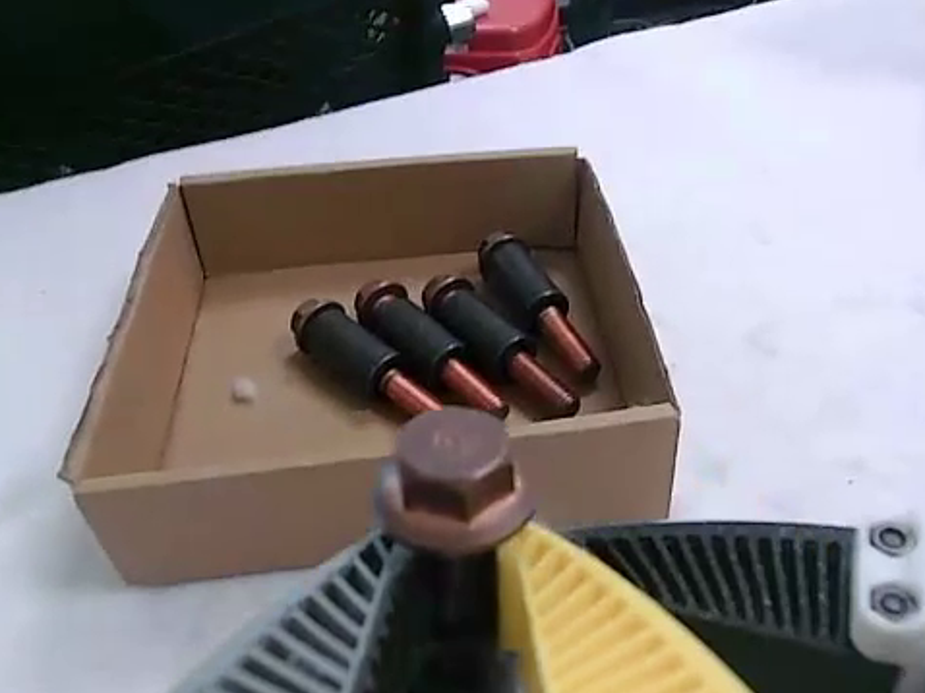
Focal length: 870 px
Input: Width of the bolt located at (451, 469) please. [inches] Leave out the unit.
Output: 0.8
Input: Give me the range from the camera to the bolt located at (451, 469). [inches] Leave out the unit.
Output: 4.6
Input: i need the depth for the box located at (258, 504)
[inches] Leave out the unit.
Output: 10.2
